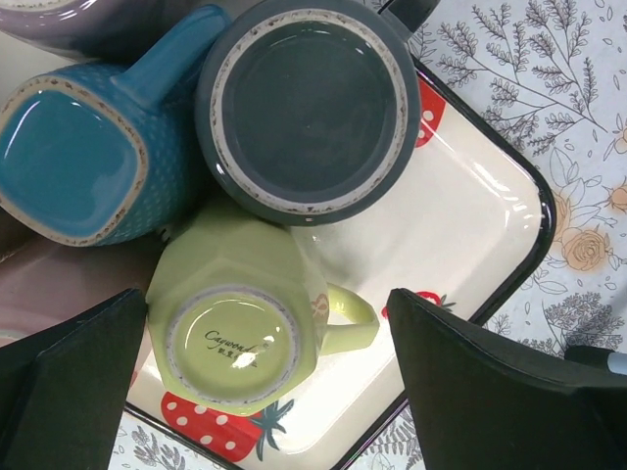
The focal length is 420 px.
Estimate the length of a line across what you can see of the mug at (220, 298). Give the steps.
Real span ≈ 7.4 cm
Opposite edges: (168, 245), (302, 381)
Span in the image = √((302 − 168)² + (381 − 245)²) = 191 px
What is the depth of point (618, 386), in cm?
5.8
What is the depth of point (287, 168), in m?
0.155
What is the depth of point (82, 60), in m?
0.184
